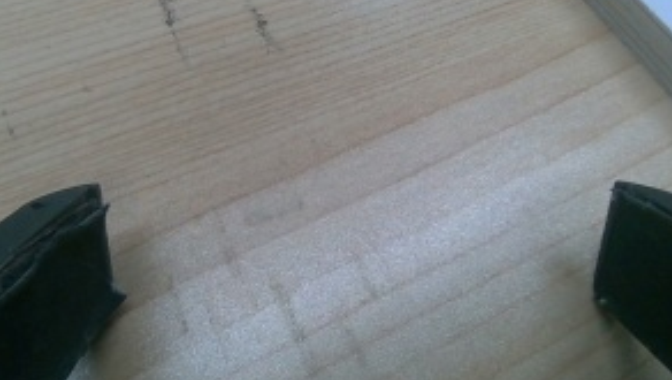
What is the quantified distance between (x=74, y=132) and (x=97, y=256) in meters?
0.045

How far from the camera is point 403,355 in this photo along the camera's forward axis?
9.4 centimetres

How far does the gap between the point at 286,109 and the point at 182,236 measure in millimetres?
37

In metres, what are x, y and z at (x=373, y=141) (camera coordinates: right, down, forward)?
(0.008, -0.011, 0.112)

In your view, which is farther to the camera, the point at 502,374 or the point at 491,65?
the point at 491,65

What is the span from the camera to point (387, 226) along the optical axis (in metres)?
0.104

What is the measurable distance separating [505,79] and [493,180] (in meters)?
0.028

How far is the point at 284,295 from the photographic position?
0.097m

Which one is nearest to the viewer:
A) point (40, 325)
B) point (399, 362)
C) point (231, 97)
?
point (40, 325)

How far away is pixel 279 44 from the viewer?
0.401 ft

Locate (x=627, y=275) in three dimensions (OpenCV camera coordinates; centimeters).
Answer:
(4.6, 1.4, 8.3)

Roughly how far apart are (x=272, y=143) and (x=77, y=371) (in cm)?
5.9

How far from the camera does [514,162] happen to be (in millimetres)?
112

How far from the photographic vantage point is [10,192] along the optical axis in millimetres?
102

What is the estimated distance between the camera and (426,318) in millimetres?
97

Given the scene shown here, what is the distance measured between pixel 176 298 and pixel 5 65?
0.245 ft

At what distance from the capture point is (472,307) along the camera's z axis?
98mm

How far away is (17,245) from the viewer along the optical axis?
0.062 metres

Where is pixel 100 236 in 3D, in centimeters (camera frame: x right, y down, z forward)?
(-3.8, 0.7, 7.8)

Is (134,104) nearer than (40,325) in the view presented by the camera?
No

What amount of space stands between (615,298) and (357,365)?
4.7cm

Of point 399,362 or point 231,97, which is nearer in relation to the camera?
point 399,362

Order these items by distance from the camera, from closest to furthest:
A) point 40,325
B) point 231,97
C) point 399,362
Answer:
point 40,325 < point 399,362 < point 231,97
